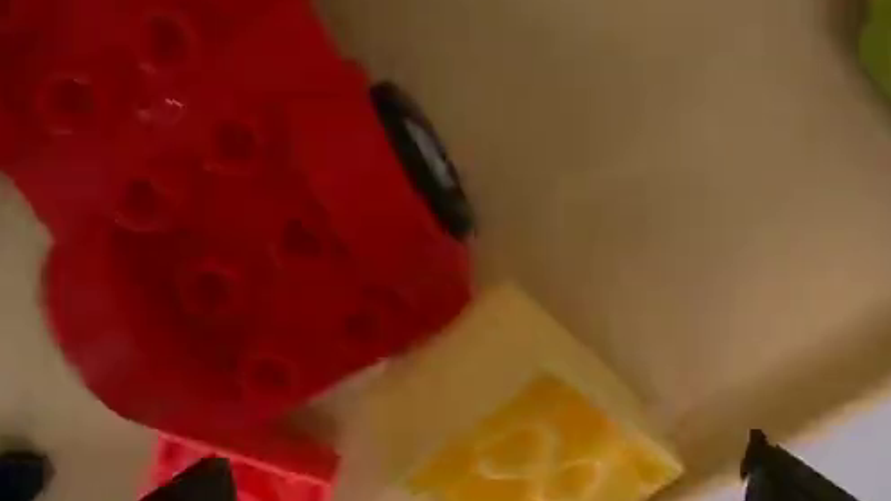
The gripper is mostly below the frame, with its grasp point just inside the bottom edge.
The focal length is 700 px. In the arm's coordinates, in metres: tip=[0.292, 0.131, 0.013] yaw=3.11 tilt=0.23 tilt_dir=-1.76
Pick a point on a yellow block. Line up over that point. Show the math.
Yellow block: pixel (527, 455)
Where the gripper would land: (489, 439)
Gap right in the picture ≈ 0.006 m
Gap up in the picture ≈ -0.006 m
Picture right, in the arm's axes = (cos(yaw), sin(yaw)) = (cos(3.11), sin(3.11)) = (-1.000, 0.032)
Picture up, in the arm's axes = (-sin(yaw), cos(yaw)) = (-0.032, -1.000)
Move = gap right * picture right + gap up * picture up = 0.006 * (-1.000, 0.032) + (-0.006) * (-0.032, -1.000) = (-0.006, 0.006) m
Target = tip + move = (0.292, 0.131) + (-0.006, 0.006) = (0.286, 0.137) m
Distance to move = sqrt((-0.006)^2 + 0.006^2) = 0.008 m
Lined up before the move (within 0.02 m)? 0.008 < 0.02, so yes
